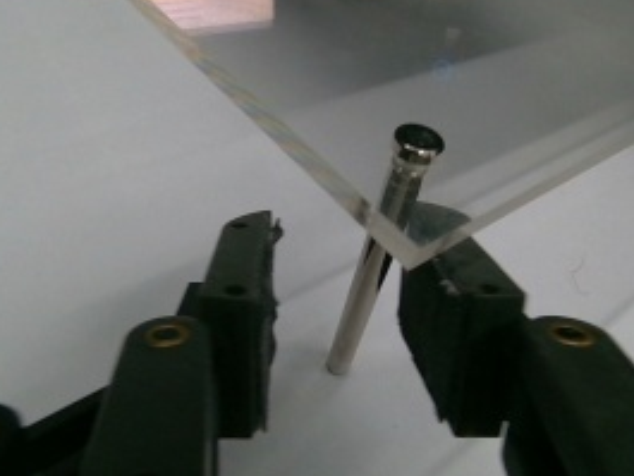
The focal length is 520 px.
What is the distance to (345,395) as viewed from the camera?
4.92 inches

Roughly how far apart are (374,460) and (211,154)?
9.7 cm

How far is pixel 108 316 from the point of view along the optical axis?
11.9cm

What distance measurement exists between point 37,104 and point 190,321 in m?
0.112

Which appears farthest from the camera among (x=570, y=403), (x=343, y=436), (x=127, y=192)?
(x=127, y=192)

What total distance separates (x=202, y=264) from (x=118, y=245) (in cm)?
2.2

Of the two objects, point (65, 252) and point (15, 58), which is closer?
point (65, 252)

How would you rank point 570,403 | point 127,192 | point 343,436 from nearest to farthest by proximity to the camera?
point 570,403 → point 343,436 → point 127,192

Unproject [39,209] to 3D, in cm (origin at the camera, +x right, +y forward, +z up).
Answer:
(-7.1, 13.1, 0.7)

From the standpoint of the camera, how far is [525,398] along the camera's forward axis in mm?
71

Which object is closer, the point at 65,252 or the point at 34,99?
the point at 65,252

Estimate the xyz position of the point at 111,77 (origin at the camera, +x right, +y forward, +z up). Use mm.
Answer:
(-65, 163, 50)

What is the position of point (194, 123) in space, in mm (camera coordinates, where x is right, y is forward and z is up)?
(-38, 162, 36)

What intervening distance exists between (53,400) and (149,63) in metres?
0.113

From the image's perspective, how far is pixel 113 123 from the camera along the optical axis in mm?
153

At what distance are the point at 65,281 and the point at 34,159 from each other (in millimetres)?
40

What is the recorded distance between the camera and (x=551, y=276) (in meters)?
0.169

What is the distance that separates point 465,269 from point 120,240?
0.292 feet

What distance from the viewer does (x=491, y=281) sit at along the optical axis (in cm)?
7.8

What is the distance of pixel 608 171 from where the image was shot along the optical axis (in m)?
0.213

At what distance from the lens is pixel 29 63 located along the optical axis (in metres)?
0.157

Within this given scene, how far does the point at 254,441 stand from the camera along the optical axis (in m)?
0.113

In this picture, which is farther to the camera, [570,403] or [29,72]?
[29,72]
